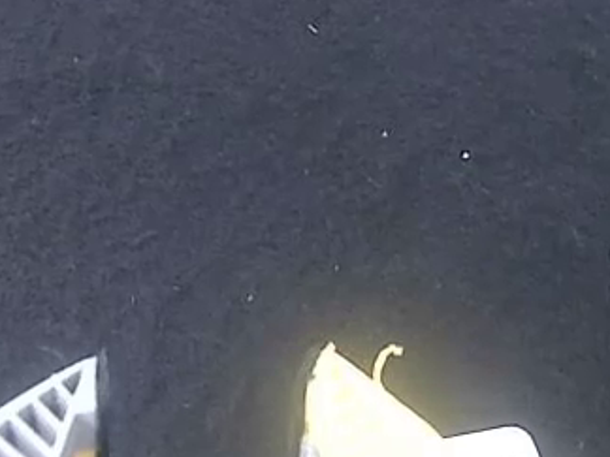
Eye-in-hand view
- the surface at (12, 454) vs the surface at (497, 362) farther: the surface at (497, 362)
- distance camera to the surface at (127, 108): 243 mm
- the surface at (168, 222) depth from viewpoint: 222 mm
